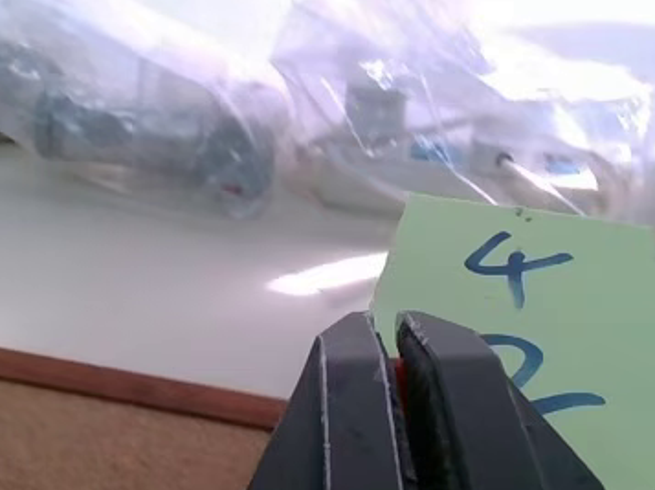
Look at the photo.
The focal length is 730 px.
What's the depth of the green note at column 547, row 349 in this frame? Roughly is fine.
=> 13 centimeters.
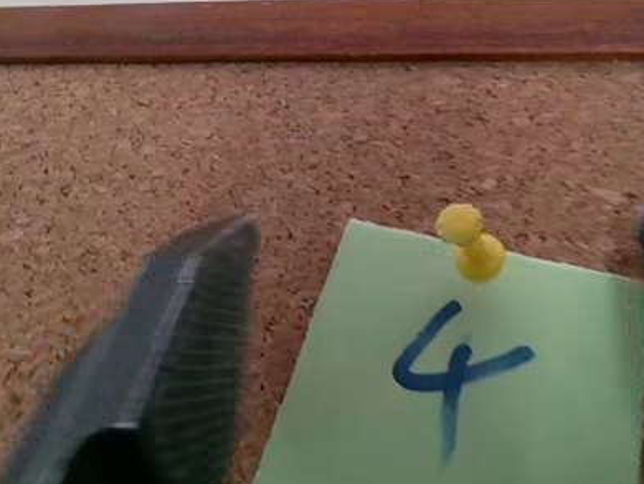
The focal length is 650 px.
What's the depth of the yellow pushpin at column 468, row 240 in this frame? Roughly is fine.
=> 10 centimeters.
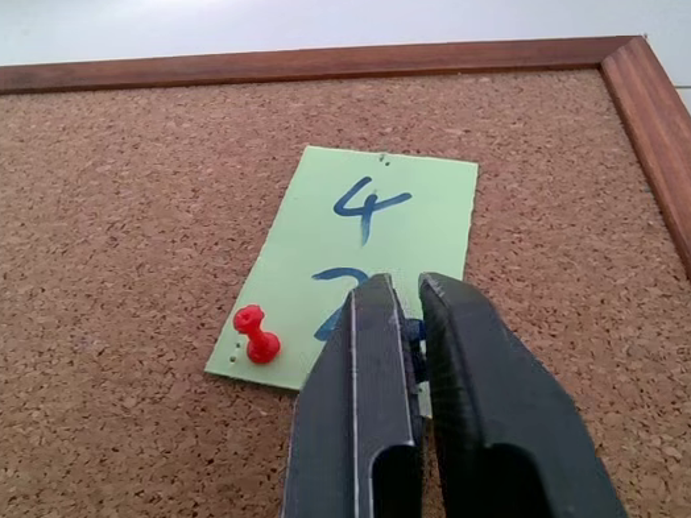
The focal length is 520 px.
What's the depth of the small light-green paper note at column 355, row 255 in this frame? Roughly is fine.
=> 13 centimeters.
